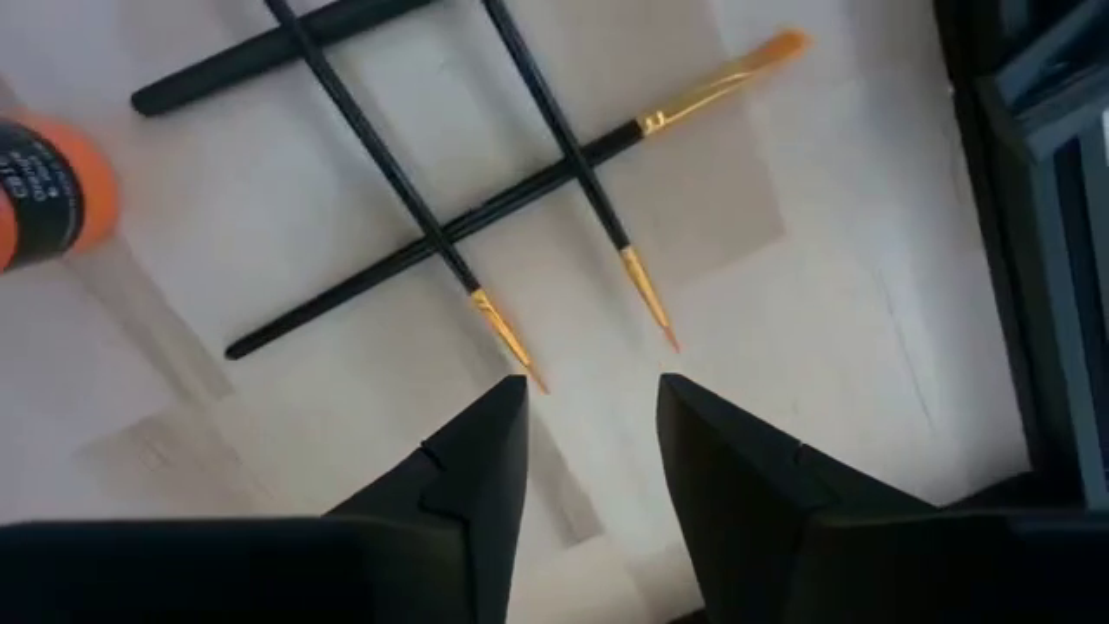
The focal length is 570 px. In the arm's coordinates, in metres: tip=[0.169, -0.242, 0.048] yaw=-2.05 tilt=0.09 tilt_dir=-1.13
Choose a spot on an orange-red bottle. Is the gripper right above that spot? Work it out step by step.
Orange-red bottle: pixel (42, 191)
Spot straight below the gripper: (577, 317)
Error right in the image ≈ -0.120 m
Error up in the image ≈ 0.039 m
Image right, in the arm's axes = (cos(yaw), sin(yaw)) = (cos(-2.05), sin(-2.05)) = (-0.461, -0.887)
Image up, in the arm's axes = (-sin(yaw), cos(yaw)) = (0.887, -0.461)
Move = error right * image right + error up * image up = -0.120 * (-0.461, -0.887) + 0.039 * (0.887, -0.461) = (0.090, 0.088) m
Goal = tip + move = (0.169, -0.242) + (0.090, 0.088) = (0.259, -0.154) m
Length of the move = sqrt(0.090^2 + 0.088^2) = 0.126 m
Lined up (within 0.02 m)? 0.126 >= 0.02, so no
